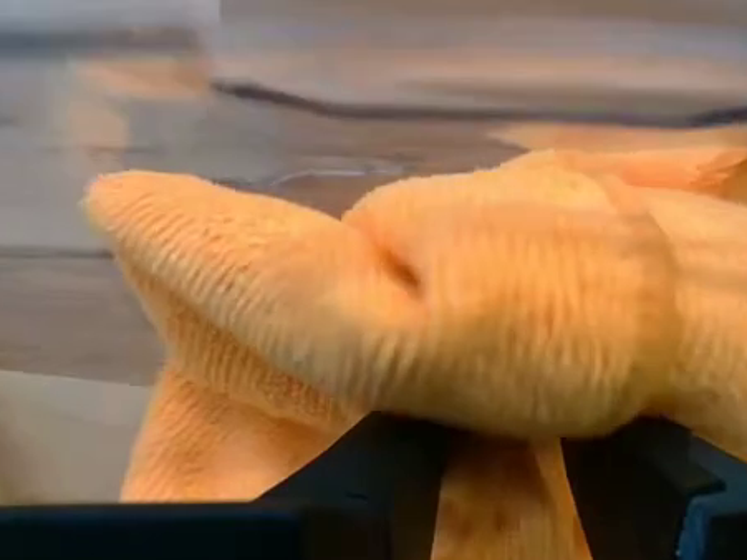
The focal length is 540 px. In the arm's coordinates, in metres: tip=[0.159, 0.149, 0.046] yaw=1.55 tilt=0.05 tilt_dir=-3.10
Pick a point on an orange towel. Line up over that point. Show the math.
Orange towel: pixel (496, 299)
Where the gripper would land: (491, 304)
Gap right in the image ≈ -0.006 m
Gap up in the image ≈ 0.028 m
Image right, in the arm's axes = (cos(yaw), sin(yaw)) = (cos(1.55), sin(1.55)) = (0.021, 1.000)
Image up, in the arm's axes = (-sin(yaw), cos(yaw)) = (-1.000, 0.021)
Move = gap right × image right + gap up × image up = -0.006 × (0.021, 1.000) + 0.028 × (-1.000, 0.021) = (-0.028, -0.005) m
Goal = tip + move = (0.159, 0.149) + (-0.028, -0.005) = (0.131, 0.144) m
Length of the move = √((-0.028)² + (-0.005)²) = 0.028 m
Already lined up (within 0.02 m)? 0.028 ≥ 0.02, so no
